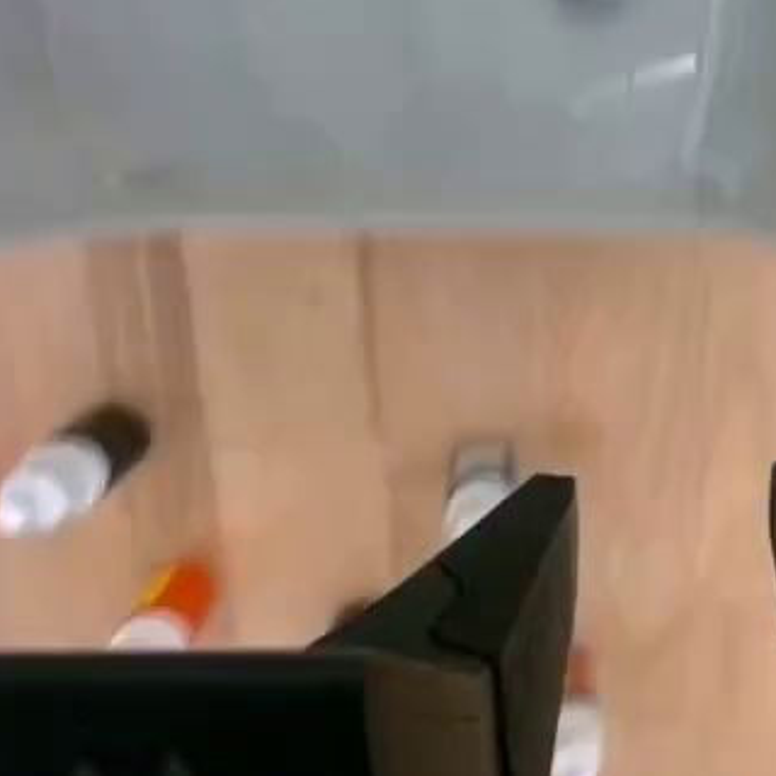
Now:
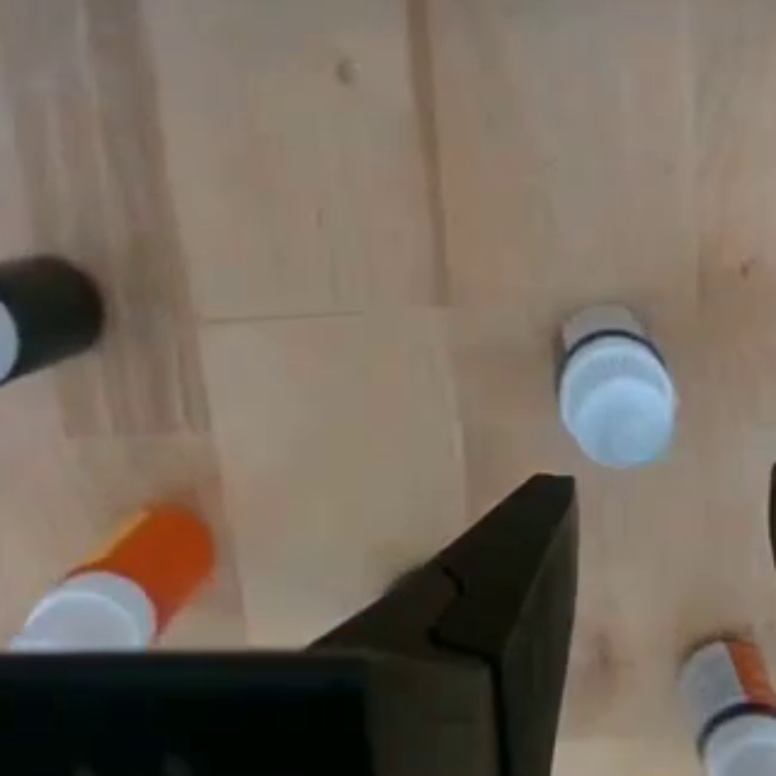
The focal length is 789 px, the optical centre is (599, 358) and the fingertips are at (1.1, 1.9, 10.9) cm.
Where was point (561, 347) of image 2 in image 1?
[456, 465]
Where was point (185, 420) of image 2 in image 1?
[201, 508]
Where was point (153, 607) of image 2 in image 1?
[190, 630]
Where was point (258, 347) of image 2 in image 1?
[253, 464]
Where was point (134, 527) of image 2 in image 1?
[169, 577]
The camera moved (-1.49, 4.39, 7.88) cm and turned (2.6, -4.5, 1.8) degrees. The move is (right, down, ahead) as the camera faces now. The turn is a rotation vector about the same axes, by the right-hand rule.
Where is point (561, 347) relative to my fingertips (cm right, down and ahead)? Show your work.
Same point in image 1: (456, 465)
Lens distortion: small
Without the rotation = (456, 465) rotated by (-2.6, 4.5, -1.8) degrees = (522, 504)
Disparity in y = 504 − 347 = 157 px
Pixels from centre = 504 − 358 = 146 px
Depth = (focal length × move down − pixels from centre × move ahead) / disparity = (789 × 4.39 − 146 × 7.88) / 157 = (3463.71 − 1150.48) / 157 = 2313.23 / 157 = 14.7 cm
Right of the camera = (x − centre x) × depth / focal length = (561 − 599) × 14.7 / 789 = -0.7 cm
Down from the camera = (y − centre y) × depth / focal length = (347 − 358) × 14.7 / 789 = -0.2 cm
From the fingertips = (right, down, depth) − fingertips = (-0.7, -0.2, 14.7) − (1.1, 1.9, 10.9) = (-1.8, -2.1, 3.8) cm
Between the fingers? no
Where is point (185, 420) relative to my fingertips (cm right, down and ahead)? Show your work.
Same point in image 1: (201, 508)
Lens distortion: small
Without the rotation = (201, 508) rotated by (-2.6, 4.5, -1.8) degrees = (278, 551)
Disparity in y = 551 − 420 = 131 px
Pixels from centre = 551 − 358 = 193 px
Depth = (focal length × move down − pixels from centre × move ahead) / disparity = (789 × 4.39 − 193 × 7.88) / 131 = (3463.71 − 1520.84) / 131 = 1942.87 / 131 = 14.8 cm
Right of the camera = (x − centre x) × depth / focal length = (185 − 599) × 14.8 / 789 = -7.8 cm
Down from the camera = (y − centre y) × depth / focal length = (420 − 358) × 14.8 / 789 = 1.2 cm
From the fingertips = (right, down, depth) − fingertips = (-7.8, 1.2, 14.8) − (1.1, 1.9, 10.9) = (-8.9, -0.7, 3.9) cm
Between the fingers? no
